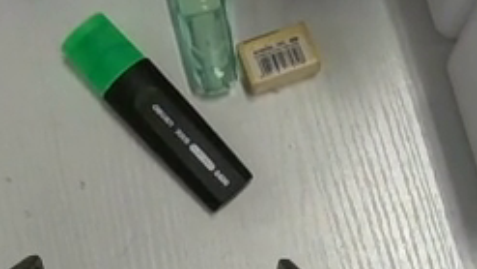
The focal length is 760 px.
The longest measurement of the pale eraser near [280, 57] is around 3 centimeters.
